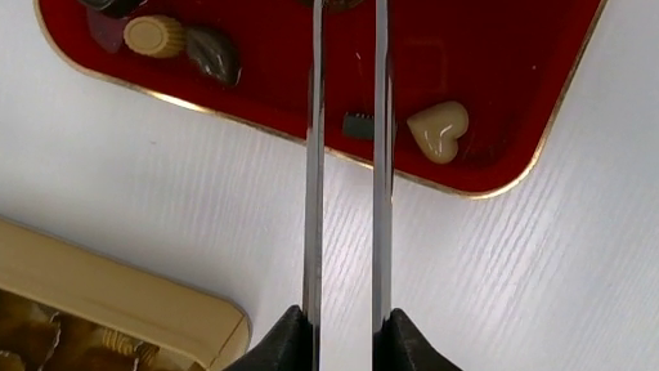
Is the red tray at (x=521, y=23) left or right of the fingertips from this viewpoint?
Answer:
Right
Horizontally speaking, would a leftward step take the gripper away from the cream heart at (x=438, y=129)? Answer yes or no.
Answer:
Yes
To get the red tray at (x=521, y=23) to the cream heart at (x=438, y=129), which way does it have to go in the frame: down or up?
Answer:
Down
